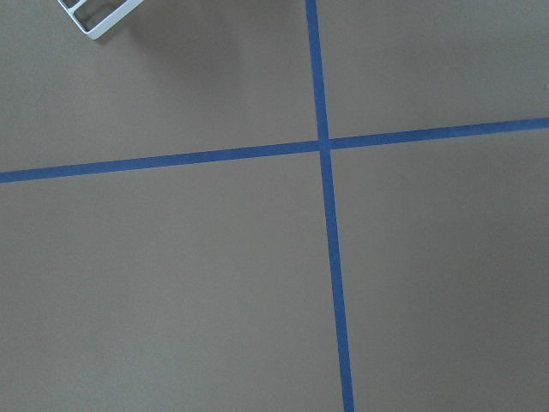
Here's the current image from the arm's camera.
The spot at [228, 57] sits 37 centimeters from the camera.
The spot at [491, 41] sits 36 centimeters from the camera.
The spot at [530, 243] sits 36 centimeters from the camera.
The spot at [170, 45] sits 37 centimeters from the camera.
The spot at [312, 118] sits 37 centimeters from the camera.
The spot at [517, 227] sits 36 centimeters from the camera.
